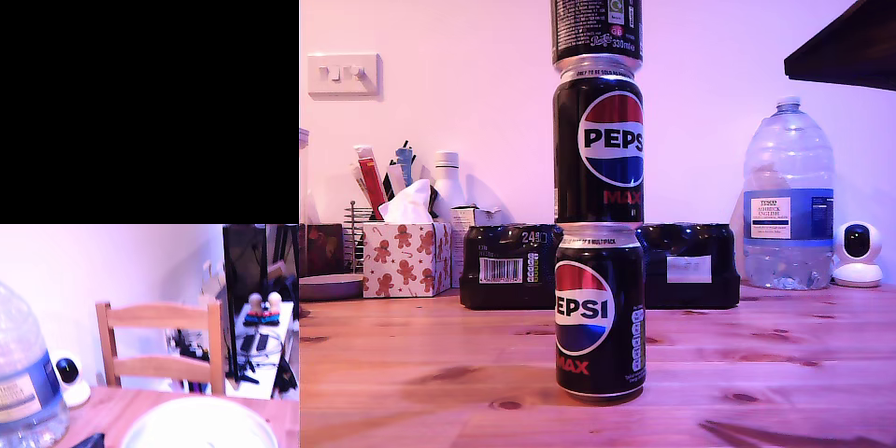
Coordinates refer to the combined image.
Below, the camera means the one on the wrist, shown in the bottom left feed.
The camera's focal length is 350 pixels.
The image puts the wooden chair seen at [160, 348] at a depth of 134 cm.
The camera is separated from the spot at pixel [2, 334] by 61 cm.
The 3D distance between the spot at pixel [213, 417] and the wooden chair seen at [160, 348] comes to 120 cm.
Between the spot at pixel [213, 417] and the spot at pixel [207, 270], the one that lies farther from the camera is the spot at pixel [207, 270].
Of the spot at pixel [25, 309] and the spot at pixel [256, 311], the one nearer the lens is the spot at pixel [25, 309].
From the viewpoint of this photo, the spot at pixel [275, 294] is 201 cm away.
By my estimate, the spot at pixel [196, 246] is 171 cm from the camera.
